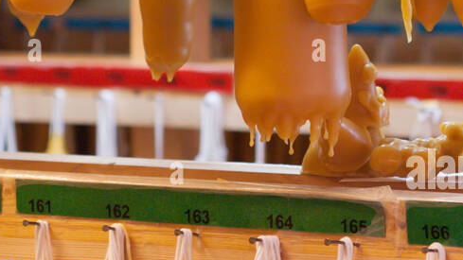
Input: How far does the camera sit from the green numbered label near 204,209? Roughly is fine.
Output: 84 cm
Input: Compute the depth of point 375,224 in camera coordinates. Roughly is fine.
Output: 82 cm
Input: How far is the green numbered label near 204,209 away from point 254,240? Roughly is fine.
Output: 3 cm
